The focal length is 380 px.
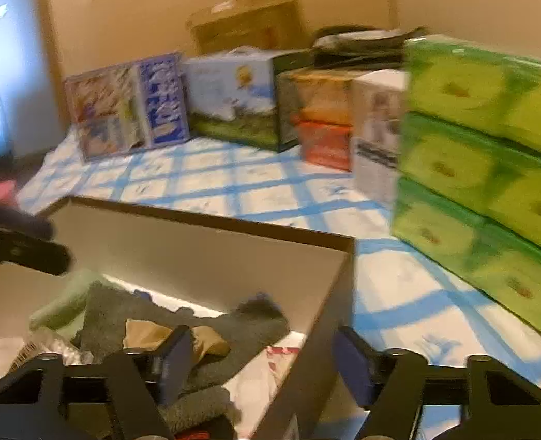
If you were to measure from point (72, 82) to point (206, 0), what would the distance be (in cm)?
88.9

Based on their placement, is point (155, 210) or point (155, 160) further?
point (155, 160)

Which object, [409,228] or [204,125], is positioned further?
[204,125]

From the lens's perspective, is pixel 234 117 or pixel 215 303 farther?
pixel 234 117

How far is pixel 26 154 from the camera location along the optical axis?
8.884 feet

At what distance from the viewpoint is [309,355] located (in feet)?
0.687

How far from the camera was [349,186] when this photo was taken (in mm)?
625

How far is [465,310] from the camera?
0.351m

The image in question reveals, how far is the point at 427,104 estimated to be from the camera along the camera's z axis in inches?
15.30

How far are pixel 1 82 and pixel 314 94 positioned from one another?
2.941 metres

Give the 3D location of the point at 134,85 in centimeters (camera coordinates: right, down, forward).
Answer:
(-31.7, -32.0, 83.4)

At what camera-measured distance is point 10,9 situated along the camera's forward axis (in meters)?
2.130

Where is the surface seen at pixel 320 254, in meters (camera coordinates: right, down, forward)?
(0.039, 0.026, 0.296)

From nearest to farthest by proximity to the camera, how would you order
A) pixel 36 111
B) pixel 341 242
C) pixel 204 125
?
pixel 341 242
pixel 204 125
pixel 36 111

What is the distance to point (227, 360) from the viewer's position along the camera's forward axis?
0.326 meters

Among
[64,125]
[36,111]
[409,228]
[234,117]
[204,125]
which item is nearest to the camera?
[409,228]

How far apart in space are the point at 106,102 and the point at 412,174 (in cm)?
72.1

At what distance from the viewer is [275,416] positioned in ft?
0.566

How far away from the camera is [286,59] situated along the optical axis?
0.732 metres

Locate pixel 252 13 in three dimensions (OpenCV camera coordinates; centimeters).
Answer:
(-6.4, -77.3, 130.2)

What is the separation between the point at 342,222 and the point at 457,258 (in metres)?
0.171

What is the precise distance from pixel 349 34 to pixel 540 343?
1309 mm

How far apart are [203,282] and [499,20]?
44.43 inches
